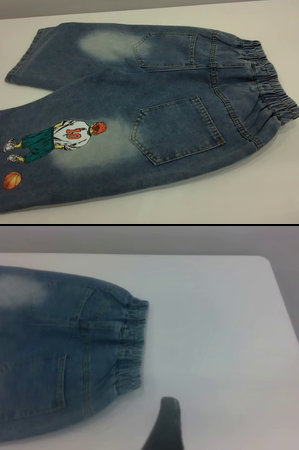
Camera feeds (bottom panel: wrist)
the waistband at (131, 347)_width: 0.04 m.
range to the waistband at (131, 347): 0.53 m.
